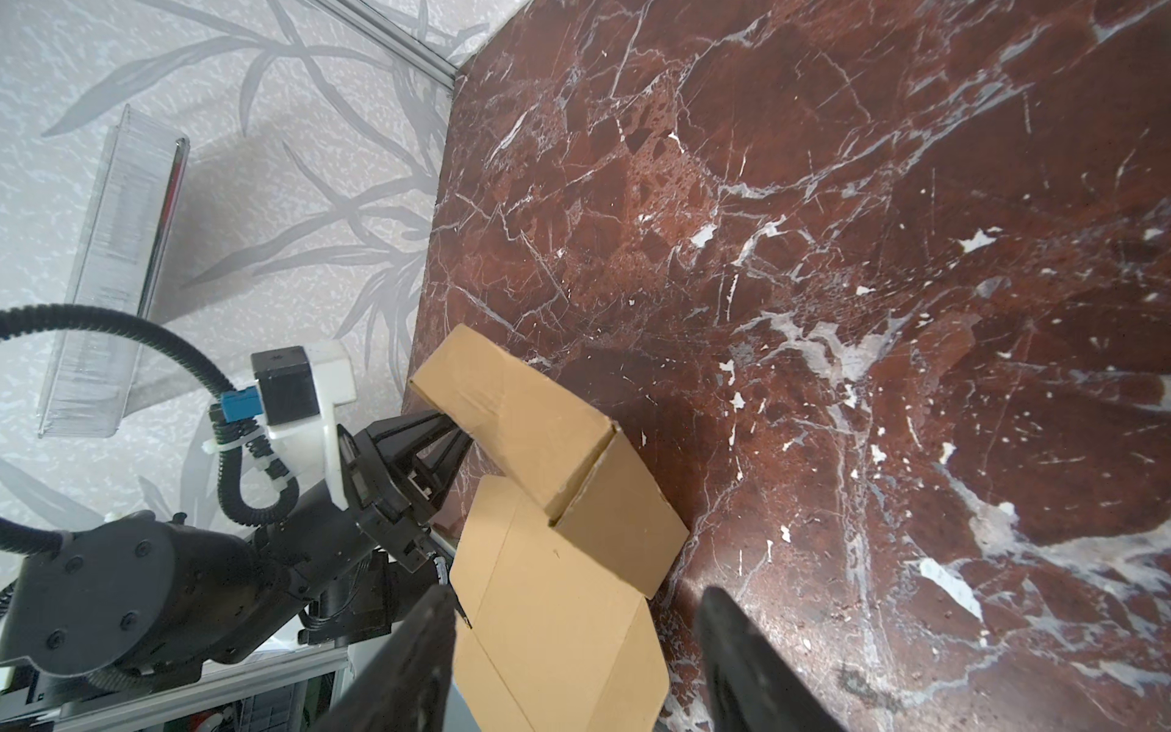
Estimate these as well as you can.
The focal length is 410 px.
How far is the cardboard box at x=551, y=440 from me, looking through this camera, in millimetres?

211 millimetres

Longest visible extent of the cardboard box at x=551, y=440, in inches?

8.2 inches

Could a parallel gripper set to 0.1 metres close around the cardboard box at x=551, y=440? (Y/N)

Y

